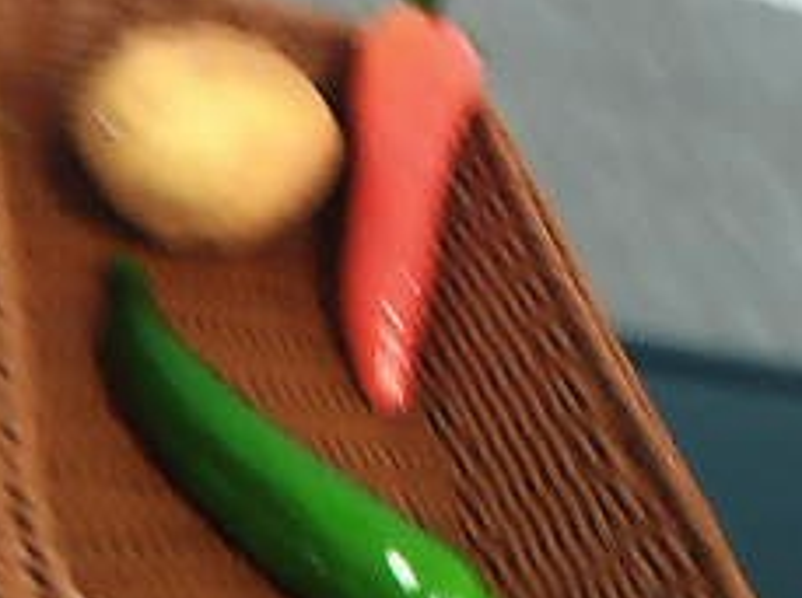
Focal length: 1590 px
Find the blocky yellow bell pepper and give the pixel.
I don't see the blocky yellow bell pepper anywhere in the frame.

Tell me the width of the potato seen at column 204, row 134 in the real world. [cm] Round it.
Roughly 7 cm.

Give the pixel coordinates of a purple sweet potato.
This photo doesn't show any purple sweet potato.

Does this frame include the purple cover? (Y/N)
N.

